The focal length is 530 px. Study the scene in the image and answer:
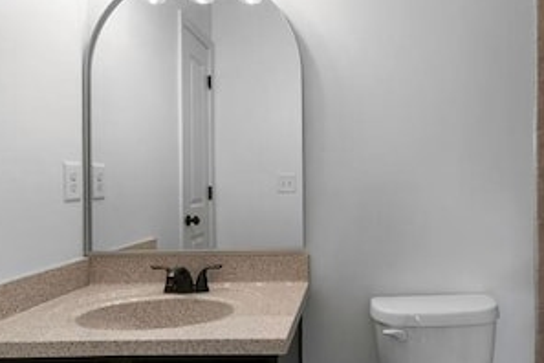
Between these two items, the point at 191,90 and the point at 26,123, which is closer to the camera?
the point at 26,123

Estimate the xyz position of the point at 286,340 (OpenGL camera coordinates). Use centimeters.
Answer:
(4, -36, -124)

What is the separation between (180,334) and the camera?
1269 millimetres

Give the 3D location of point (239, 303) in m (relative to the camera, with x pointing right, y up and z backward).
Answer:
(-0.09, -0.36, -1.62)

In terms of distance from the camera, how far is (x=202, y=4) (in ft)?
6.29

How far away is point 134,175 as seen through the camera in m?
1.96

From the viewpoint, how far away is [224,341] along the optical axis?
123 centimetres

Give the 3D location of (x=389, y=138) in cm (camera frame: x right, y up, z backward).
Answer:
(42, 15, -185)

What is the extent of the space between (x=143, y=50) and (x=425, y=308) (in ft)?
4.31

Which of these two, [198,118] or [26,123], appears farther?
[198,118]

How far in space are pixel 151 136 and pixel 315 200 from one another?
24.1 inches

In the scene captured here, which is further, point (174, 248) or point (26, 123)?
point (174, 248)

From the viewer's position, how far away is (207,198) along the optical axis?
1924 mm

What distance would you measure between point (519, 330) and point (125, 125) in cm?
158

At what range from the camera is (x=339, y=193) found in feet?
6.17

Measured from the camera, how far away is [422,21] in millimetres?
1827

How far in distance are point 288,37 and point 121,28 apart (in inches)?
23.0

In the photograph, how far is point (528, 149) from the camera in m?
1.79

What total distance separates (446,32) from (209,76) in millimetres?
849

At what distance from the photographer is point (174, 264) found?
1916 millimetres

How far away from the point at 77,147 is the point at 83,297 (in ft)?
1.61
